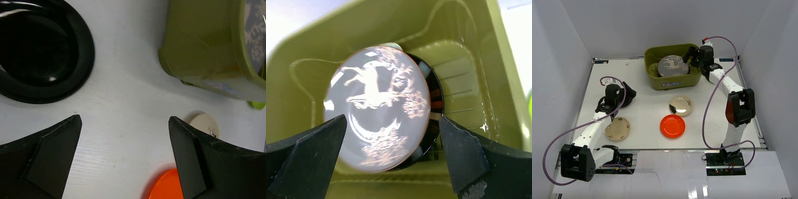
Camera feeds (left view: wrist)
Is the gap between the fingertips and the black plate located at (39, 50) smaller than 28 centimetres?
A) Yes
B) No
A
